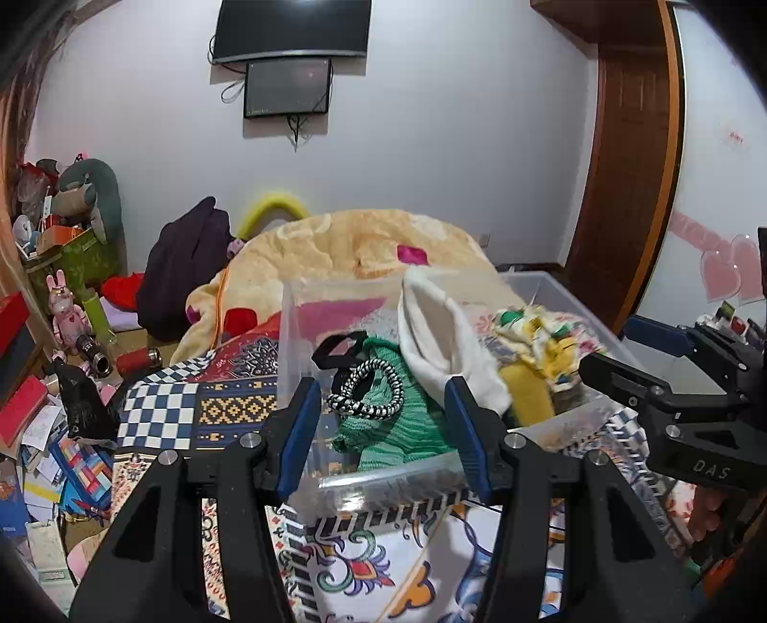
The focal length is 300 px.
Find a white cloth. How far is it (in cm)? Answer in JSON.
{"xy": [445, 345], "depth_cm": 16.3}
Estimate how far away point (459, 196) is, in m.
1.63
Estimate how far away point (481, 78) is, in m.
1.23
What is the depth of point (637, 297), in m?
0.99
